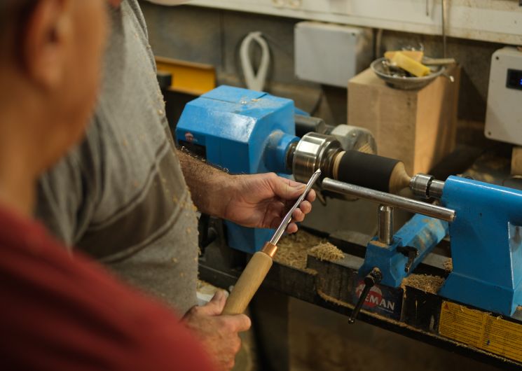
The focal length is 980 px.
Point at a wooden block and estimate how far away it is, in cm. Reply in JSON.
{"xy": [407, 118], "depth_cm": 233.4}
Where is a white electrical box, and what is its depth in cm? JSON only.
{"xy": [331, 52], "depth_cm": 258.8}
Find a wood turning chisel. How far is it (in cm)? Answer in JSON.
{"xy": [261, 262], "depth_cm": 164.7}
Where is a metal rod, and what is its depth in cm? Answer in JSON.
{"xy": [391, 200], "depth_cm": 175.9}
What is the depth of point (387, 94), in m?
2.340
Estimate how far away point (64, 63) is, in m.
1.172
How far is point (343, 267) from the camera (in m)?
1.924
